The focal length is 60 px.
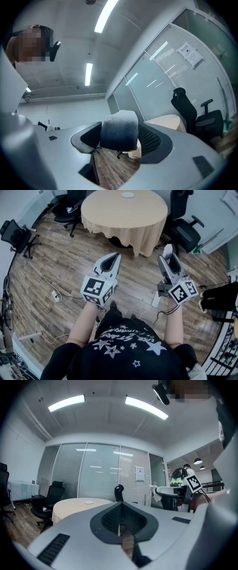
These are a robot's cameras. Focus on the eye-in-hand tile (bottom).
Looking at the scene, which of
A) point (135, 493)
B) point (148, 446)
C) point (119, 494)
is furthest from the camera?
point (148, 446)

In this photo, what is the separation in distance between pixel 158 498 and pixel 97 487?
1.447 meters

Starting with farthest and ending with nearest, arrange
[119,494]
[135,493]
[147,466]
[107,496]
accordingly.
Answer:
[147,466] > [135,493] > [107,496] > [119,494]

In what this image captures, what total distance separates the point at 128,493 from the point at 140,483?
487mm

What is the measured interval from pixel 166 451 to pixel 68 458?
12.817ft

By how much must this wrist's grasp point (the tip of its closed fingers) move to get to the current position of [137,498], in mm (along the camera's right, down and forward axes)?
(530, 662, 1452)

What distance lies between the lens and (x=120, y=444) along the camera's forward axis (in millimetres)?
1734

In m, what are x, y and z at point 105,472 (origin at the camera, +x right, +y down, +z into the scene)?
(-0.393, -0.069, 1.508)

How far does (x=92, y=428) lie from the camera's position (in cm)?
163.6

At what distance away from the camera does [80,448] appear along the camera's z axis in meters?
1.470

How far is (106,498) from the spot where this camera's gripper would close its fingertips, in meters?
1.456

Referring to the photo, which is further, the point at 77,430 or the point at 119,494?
the point at 77,430

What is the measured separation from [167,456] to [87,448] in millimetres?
3211

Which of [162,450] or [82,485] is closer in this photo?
[82,485]

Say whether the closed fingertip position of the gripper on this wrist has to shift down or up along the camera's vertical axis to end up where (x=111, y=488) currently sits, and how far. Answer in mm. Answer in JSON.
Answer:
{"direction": "down", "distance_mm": 319}

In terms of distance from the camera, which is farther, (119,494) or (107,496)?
(107,496)

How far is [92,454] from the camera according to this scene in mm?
1520

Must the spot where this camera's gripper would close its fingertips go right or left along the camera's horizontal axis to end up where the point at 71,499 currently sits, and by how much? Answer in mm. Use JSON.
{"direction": "left", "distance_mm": 944}

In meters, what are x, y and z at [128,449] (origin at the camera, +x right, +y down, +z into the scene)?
(0.307, -0.840, 1.791)

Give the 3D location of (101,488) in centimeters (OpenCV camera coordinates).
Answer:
(-46.6, 35.6, 142.2)

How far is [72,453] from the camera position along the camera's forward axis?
1.389m

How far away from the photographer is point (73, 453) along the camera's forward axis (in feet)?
4.591

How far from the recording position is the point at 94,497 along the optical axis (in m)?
1.343

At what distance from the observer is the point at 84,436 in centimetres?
153.2

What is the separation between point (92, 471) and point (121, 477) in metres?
0.805

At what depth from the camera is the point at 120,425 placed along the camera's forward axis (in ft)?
6.248

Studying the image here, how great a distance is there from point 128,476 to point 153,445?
6.324ft
